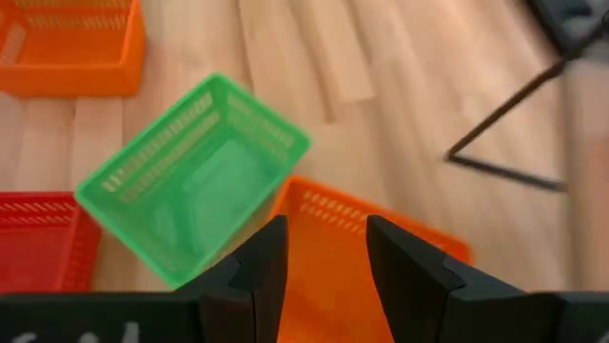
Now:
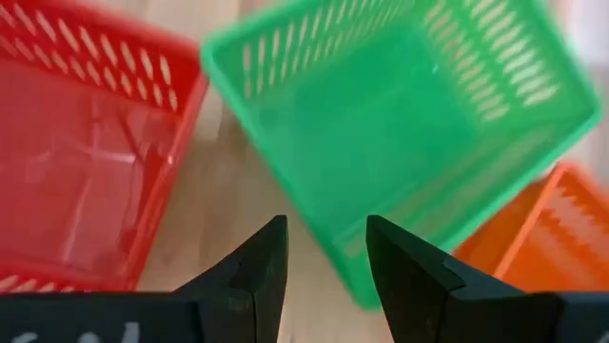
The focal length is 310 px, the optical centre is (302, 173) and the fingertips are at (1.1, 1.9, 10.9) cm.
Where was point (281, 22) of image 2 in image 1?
[117, 164]
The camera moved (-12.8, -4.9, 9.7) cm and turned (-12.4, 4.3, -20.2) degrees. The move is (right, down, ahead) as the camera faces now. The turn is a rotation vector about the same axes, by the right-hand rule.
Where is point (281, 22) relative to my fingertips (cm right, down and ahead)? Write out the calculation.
In image 1: (117, 164)
Lens distortion: small
With the camera's turn undone = (117, 164) rotated by (12.4, -4.3, 20.2) degrees = (102, 19)
Disparity in x = 102 − 281 = -179 px
Pixels from centre = 102 − 302 = -200 px
Depth = (focal length × move right − pixels from centre × move ahead) ÷ disparity = (310 × (-12.8) − (-200) × 9.7) ÷ (-179) = (-3968 − (-1940)) ÷ (-179) = -2028 ÷ (-179) = 11.3 cm
Right of the camera = (x − centre x) × depth ÷ focal length = (281 − 302) × 11.3 ÷ 310 = -0.8 cm
Down from the camera = (y − centre y) × depth ÷ focal length = (22 − 173) × 11.3 ÷ 310 = -5.5 cm
Offset = (right, down, depth) − fingertips = (-0.8, -5.5, 11.3) − (1.1, 1.9, 10.9) = (-1.9, -7.4, 0.4) cm
Would the fingertips close on that exact spot? no
